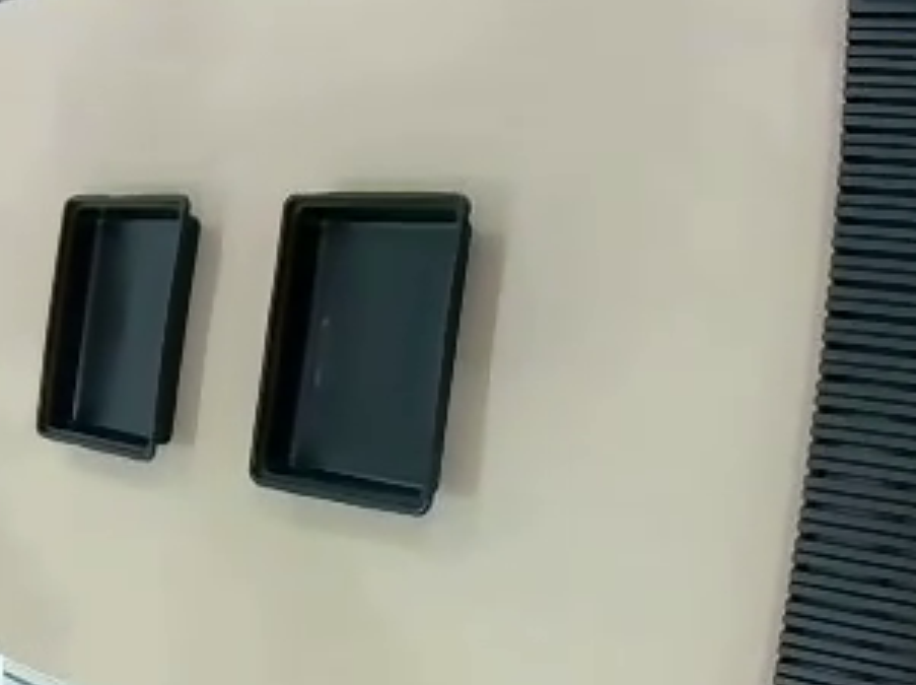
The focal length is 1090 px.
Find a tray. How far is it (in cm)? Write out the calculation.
Position in the image: (351, 415)
Edges: (341, 502), (380, 197)
Apparent size = √((380 − 341)² + (502 − 197)²) = 307 px
Real size ≈ 19.0 cm
Distance from the camera = focal length × real size / apparent size = 1090 × 19.0 / 307 = 67.5 cm
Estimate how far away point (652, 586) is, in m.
0.59
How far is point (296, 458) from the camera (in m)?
0.71
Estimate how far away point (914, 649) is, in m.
0.49
